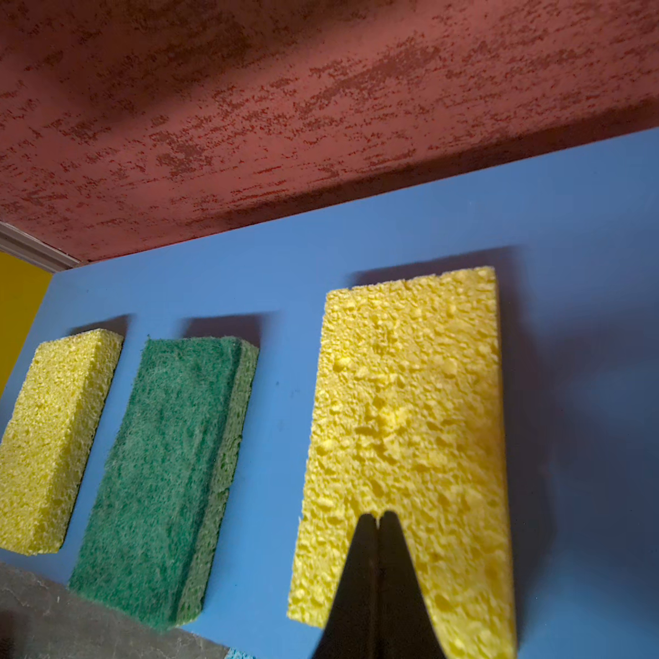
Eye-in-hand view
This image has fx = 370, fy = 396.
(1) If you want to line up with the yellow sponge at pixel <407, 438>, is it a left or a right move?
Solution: Pretty sure it's right.
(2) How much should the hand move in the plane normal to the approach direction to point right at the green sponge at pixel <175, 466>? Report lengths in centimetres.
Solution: It's 8.8 cm left and 4.5 cm down.
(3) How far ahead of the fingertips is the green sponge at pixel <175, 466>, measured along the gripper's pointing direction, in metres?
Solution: About 0.065 m.
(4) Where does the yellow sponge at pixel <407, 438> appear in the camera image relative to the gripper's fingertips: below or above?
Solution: In the camera image, the yellow sponge at pixel <407, 438> is above the gripper's fingertips.
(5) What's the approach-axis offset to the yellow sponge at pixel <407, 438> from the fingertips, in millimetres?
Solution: It's 40 mm.
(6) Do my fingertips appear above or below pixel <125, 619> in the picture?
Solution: The fingertips appear above pixel <125, 619> in the picture.
